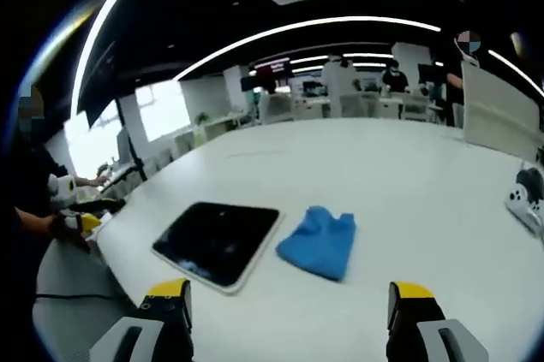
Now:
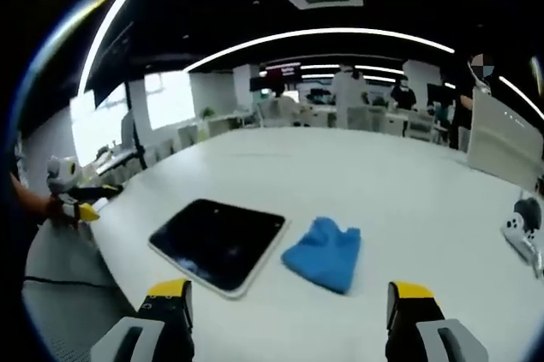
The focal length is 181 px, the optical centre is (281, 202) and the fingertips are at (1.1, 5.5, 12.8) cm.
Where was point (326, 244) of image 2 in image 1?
[319, 232]
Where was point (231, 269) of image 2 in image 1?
[228, 265]
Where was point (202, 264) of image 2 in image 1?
[201, 264]
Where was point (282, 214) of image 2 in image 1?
[276, 208]
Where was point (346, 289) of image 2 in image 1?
[341, 276]
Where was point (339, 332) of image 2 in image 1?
[336, 321]
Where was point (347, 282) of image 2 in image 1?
[342, 269]
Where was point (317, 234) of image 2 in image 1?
[310, 223]
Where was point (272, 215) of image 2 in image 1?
[266, 209]
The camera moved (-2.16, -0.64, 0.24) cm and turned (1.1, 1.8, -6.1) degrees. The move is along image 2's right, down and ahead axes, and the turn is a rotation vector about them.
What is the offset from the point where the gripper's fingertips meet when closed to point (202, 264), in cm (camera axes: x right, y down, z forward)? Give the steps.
Match in image 1: (201, 264)
Lens distortion: too large to triangulate
Depth ≈ 22.4 cm
Right of the camera ≈ -11.0 cm
Down from the camera ≈ 8.7 cm
From the fingertips = (right, down, depth) - fingertips = (-11.0, 8.7, 22.4) - (1.1, 5.5, 12.8) = (-12.1, 3.2, 9.6) cm
If I closed now, would that point be between the fingertips? no
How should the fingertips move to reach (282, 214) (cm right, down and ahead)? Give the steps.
Match in image 1: (276, 208)
Lens distortion: small
Corrected for the turn = (276, 208) rotated by (-1.1, -1.8, 6.1) degrees = (270, 211)
Shift in x = 270 - 282 = -12 px
Pixels from centre = 270 - 281 = -11 px
Depth = (focal length · move right - pixels from centre · move ahead) / shift = (181 · (-2.16) - (-11) · 0.24) / (-12) = (-390.96 - (-2.64)) / (-12) = -388.32 / (-12) = 32.4 cm
Right of the camera = (x - centre x) · depth / focal length = (282 - 281) · 32.4 / 181 = 0.2 cm
Down from the camera = (y - centre y) · depth / focal length = (214 - 202) · 32.4 / 181 = 2.1 cm
From the fingertips = (right, down, depth) - fingertips = (0.2, 2.1, 32.4) - (1.1, 5.5, 12.8) = (-0.9, -3.4, 19.6) cm
If I closed now, would that point be between the fingertips? no
